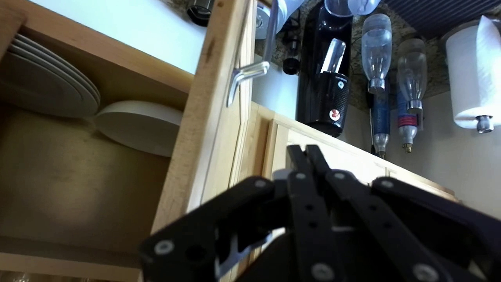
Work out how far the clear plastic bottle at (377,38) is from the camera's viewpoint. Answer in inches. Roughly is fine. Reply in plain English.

35 in or so.

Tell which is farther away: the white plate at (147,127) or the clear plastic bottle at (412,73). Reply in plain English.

The clear plastic bottle, it's more distant.

